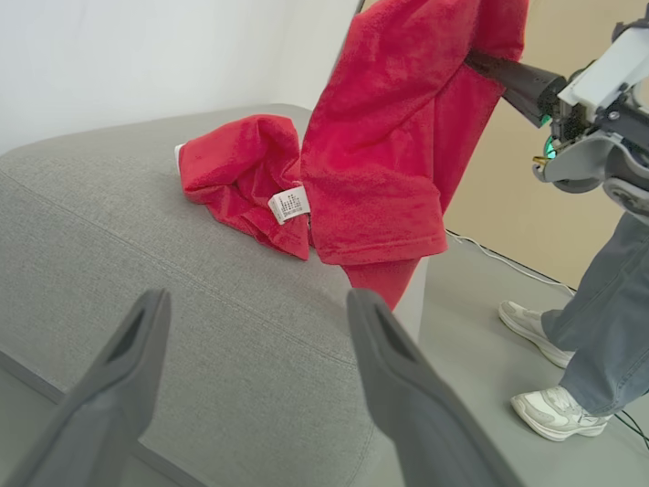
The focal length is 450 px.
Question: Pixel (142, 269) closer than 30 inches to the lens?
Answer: Yes.

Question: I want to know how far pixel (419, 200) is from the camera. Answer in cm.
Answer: 36 centimeters.

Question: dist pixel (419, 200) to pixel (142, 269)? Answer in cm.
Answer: 27 centimeters.

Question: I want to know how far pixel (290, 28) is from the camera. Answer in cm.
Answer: 113 centimeters.

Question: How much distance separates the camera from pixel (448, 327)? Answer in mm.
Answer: 1243 millimeters.

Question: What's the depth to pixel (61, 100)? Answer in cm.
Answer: 57 centimeters.

